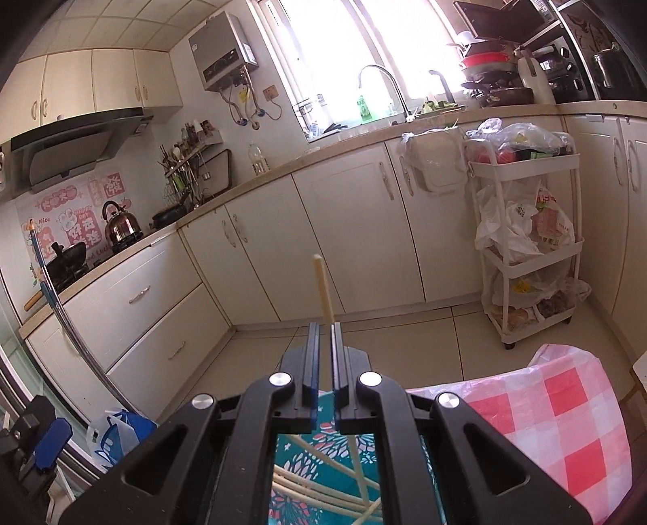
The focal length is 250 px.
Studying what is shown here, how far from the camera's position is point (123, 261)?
866mm

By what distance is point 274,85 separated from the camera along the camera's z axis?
45.05 inches

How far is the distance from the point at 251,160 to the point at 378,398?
1584 millimetres

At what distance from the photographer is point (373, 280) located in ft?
3.387

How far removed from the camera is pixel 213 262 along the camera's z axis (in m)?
1.240

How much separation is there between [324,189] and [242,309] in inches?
32.69

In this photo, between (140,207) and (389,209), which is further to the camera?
(140,207)

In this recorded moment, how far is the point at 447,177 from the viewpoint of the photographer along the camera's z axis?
64.4cm

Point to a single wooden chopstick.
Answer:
(322, 282)

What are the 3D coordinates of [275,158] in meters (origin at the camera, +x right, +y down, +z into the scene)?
(-0.302, -0.684, 1.393)

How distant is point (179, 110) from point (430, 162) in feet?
5.913

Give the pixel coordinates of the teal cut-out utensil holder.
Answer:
(313, 461)

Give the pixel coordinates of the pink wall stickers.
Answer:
(77, 227)

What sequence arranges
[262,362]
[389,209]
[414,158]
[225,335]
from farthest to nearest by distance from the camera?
1. [225,335]
2. [262,362]
3. [389,209]
4. [414,158]

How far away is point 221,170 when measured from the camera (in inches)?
56.66

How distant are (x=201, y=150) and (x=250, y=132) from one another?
36.1 centimetres

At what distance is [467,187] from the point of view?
2.350 ft

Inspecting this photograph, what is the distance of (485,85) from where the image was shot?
0.546m

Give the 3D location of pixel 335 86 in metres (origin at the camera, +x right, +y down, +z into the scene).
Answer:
(0.058, -1.040, 1.123)

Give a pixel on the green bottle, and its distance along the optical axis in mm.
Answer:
(364,108), 1160 mm

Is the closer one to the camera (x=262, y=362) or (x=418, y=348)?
(x=418, y=348)
